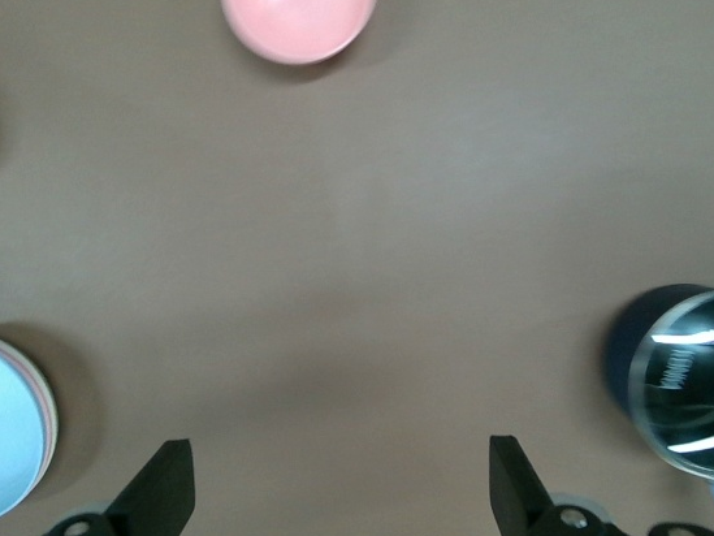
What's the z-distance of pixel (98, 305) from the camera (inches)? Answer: 21.5
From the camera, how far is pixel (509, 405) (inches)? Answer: 20.5
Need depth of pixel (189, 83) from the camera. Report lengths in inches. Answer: 20.3
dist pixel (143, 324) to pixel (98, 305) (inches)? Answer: 2.1
